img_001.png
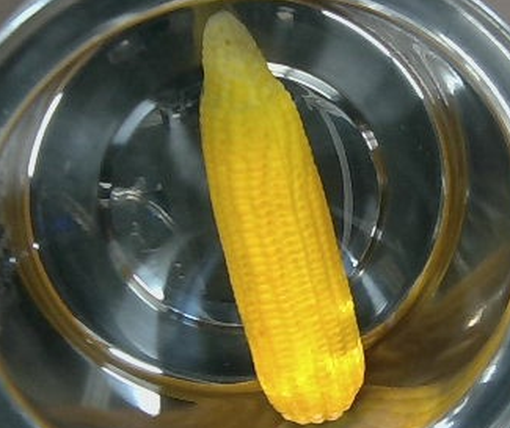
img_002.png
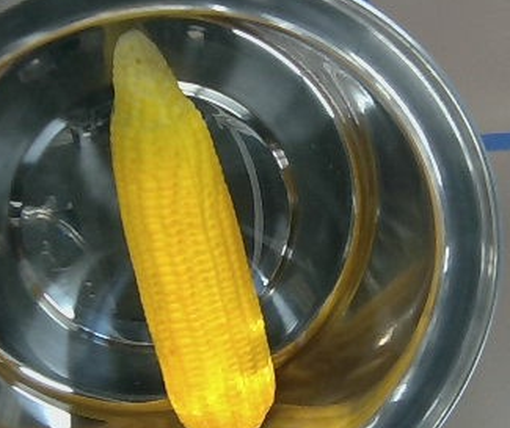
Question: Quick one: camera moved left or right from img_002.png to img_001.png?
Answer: Left.

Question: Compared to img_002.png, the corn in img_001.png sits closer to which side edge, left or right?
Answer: Right.

